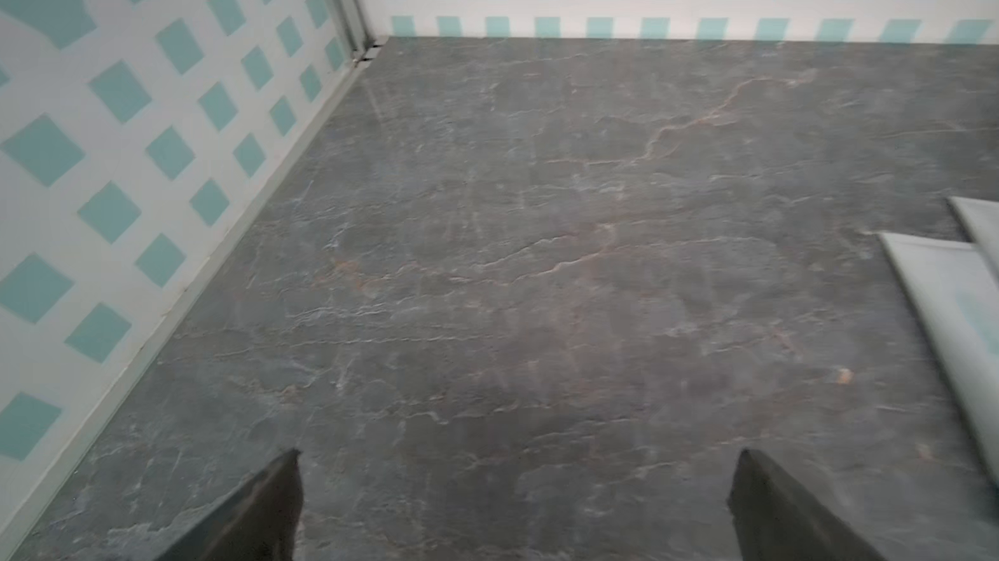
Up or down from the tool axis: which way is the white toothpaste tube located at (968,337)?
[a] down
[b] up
[a]
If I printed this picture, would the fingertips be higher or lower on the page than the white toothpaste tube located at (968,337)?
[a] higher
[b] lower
[b]
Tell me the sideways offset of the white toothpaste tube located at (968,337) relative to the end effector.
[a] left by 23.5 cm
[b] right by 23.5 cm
[b]
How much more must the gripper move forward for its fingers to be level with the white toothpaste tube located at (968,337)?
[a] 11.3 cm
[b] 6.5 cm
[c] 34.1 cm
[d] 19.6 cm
[a]
